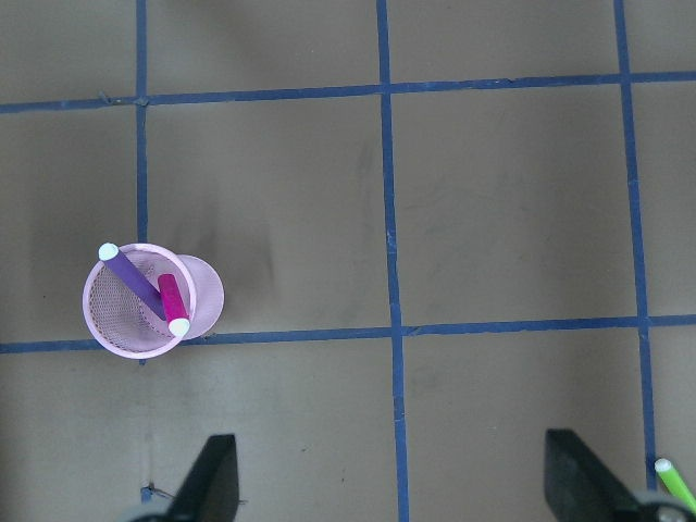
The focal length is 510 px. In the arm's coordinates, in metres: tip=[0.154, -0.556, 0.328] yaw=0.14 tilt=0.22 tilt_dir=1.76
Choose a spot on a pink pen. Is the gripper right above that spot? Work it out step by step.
Pink pen: at (175, 310)
Spot straight below the gripper: (368, 357)
Error right in the picture: about -0.152 m
Error up in the picture: about 0.049 m
Picture right, in the arm's axes = (cos(yaw), sin(yaw)) = (cos(0.14), sin(0.14)) = (0.990, 0.140)
Picture up, in the arm's axes = (-sin(yaw), cos(yaw)) = (-0.140, 0.990)
Move = error right * picture right + error up * picture up = -0.152 * (0.990, 0.140) + 0.049 * (-0.140, 0.990) = (-0.157, 0.027) m
Goal = tip + move = (0.154, -0.556) + (-0.157, 0.027) = (-0.003, -0.529) m
Length of the move = sqrt((-0.157)^2 + 0.027^2) = 0.159 m
Lined up (within 0.02 m)? 0.159 >= 0.02, so no
